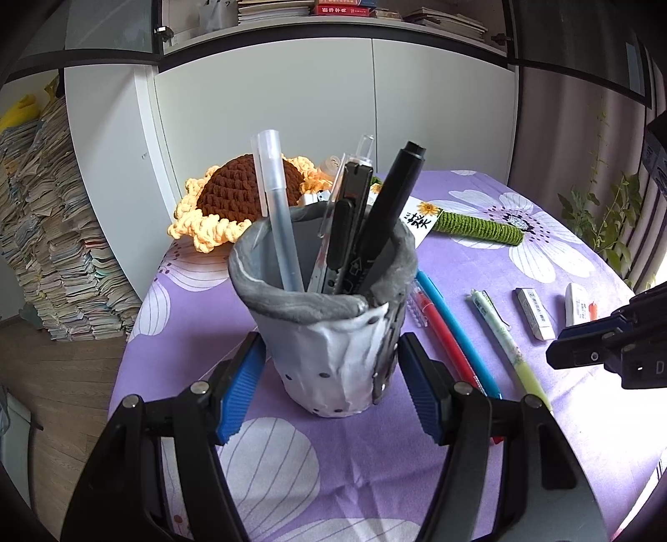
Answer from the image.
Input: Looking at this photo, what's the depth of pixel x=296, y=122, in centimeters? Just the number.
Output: 52.3
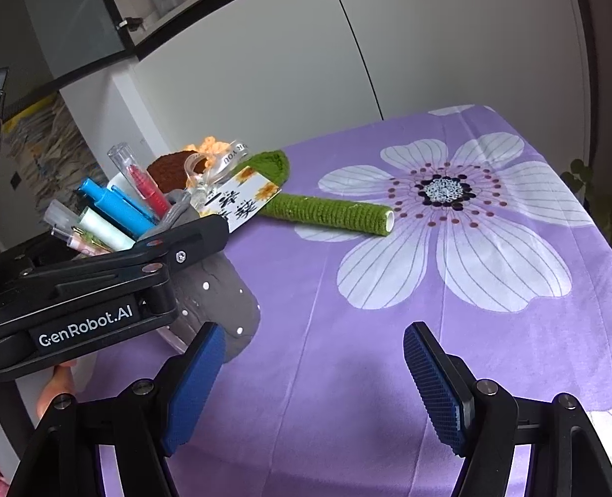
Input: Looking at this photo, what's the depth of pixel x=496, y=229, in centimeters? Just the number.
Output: 18.1
